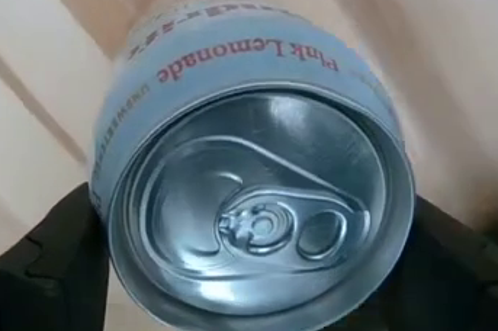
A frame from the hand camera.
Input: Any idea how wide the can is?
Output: 6.2 centimetres wide.
